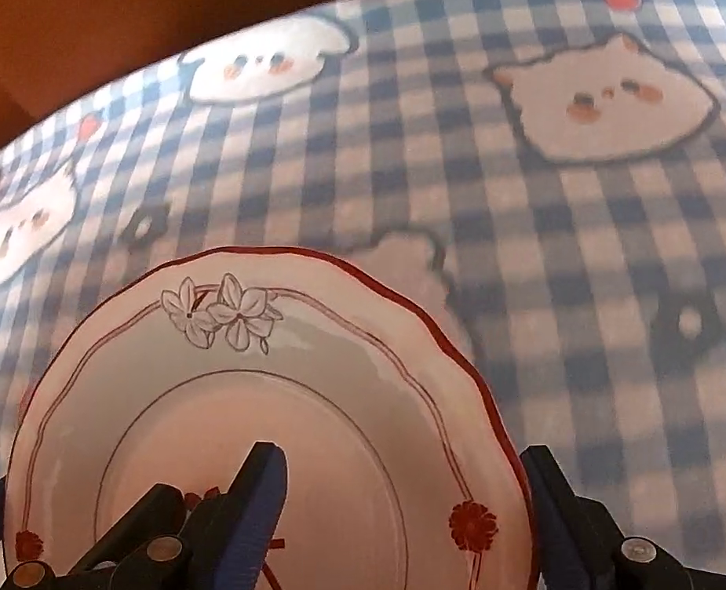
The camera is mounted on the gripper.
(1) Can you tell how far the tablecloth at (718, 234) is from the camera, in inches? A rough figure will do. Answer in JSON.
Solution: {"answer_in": 6}
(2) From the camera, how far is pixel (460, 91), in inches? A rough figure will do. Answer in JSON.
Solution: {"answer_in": 8}
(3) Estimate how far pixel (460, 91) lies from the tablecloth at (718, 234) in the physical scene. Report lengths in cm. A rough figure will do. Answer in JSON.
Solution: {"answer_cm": 13}
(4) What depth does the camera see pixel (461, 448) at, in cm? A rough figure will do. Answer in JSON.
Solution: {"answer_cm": 10}
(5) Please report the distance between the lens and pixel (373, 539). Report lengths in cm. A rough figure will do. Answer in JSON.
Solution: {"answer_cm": 11}
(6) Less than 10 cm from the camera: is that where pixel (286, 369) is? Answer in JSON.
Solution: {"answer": false}
